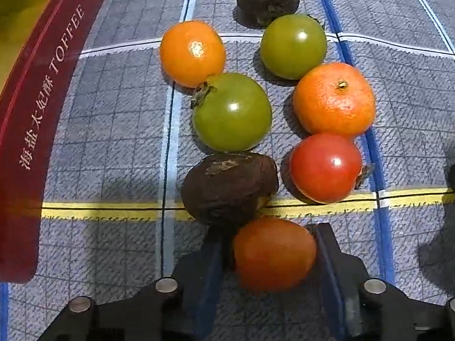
With the gripper at the image centre, which of its sides is less likely to bump the red-orange tomato at (324, 165), right or left?
left
If a gradient fades the image to black at its top edge, which of the dark wrinkled fruit at (229, 187) or the orange at (274, 251) would be dimmed more?
the dark wrinkled fruit
Ranked by vertical place in the image, with rank 1 nearest the top edge, which of the dark wrinkled fruit at (229, 187) or the orange at (274, 251) has the lower-numbered rank?
the dark wrinkled fruit
If the camera pans left, does the red-orange tomato at (324, 165) leave the frame earlier or later than whatever is at the centre right now?
earlier
